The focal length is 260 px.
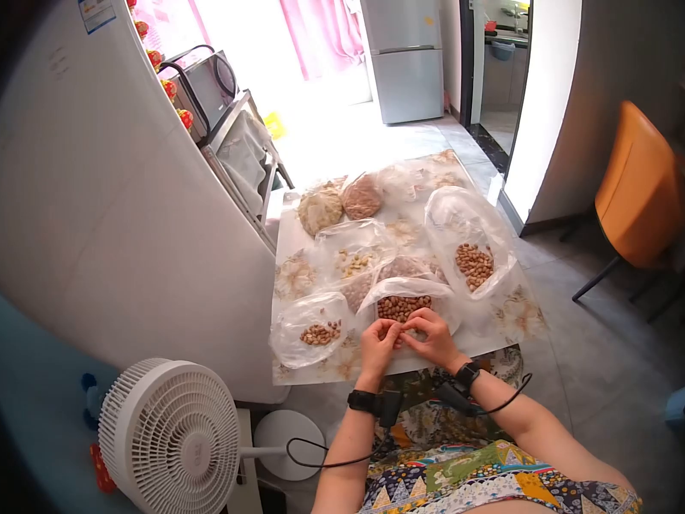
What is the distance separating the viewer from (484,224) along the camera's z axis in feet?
1.889

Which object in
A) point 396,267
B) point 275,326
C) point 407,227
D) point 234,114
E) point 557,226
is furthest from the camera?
point 557,226

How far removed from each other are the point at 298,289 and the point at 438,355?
36.0 centimetres

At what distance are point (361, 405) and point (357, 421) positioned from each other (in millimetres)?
31

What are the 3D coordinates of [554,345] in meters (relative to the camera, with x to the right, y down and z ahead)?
(0.922, 0.403, 0.834)

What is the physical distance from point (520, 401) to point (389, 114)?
1990mm

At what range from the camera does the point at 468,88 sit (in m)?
1.461

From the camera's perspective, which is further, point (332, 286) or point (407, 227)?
point (407, 227)

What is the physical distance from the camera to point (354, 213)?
690 mm

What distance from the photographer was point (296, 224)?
2.462 ft

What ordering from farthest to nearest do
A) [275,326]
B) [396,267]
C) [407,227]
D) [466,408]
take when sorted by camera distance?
[407,227]
[396,267]
[275,326]
[466,408]

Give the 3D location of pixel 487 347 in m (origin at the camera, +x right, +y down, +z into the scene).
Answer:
(0.293, 0.187, 0.456)

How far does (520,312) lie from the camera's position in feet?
1.538

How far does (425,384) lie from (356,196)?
51.5cm

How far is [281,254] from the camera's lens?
0.709m

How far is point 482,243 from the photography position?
0.577m

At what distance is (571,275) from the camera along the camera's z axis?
969 millimetres

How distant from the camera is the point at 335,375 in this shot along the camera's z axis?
502mm

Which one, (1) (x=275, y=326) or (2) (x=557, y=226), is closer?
(1) (x=275, y=326)

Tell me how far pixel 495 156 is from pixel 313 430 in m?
1.910

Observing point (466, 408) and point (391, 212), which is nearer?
point (466, 408)

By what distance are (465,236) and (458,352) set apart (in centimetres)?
29.1

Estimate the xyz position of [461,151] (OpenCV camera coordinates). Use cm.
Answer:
(78.4, -71.5, 153.3)
